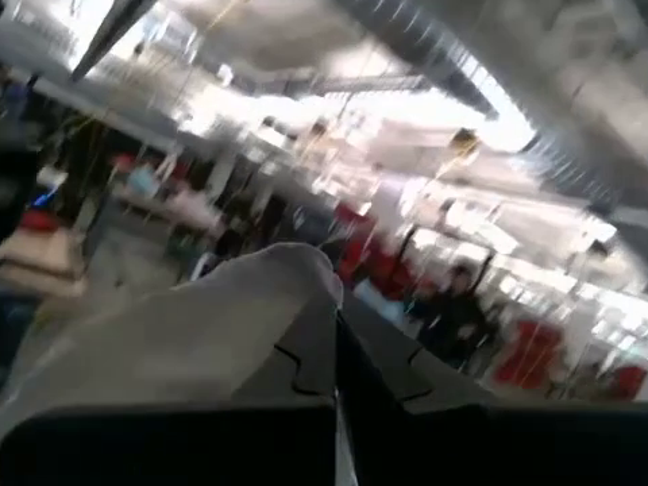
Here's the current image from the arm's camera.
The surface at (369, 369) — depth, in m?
That's 0.073 m.
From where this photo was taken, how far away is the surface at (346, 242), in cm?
Estimated at 477.0 cm.
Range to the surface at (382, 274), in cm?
It's 479.4 cm away.
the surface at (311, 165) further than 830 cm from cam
No
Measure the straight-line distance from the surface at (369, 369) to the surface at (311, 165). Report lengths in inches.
Roughly 204.3 in in a straight line.
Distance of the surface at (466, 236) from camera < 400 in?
Yes
